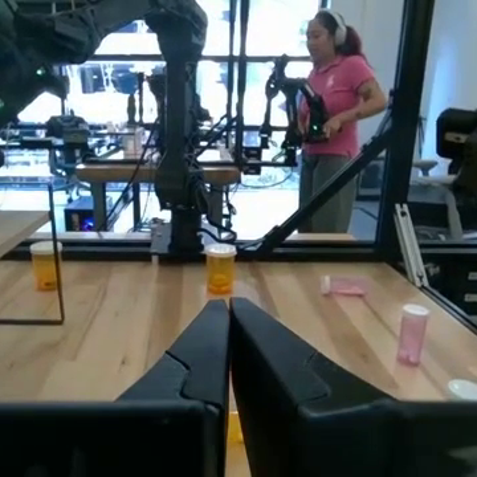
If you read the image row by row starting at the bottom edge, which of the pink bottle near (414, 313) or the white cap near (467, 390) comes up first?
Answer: the white cap
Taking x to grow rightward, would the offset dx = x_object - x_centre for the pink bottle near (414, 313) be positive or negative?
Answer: positive
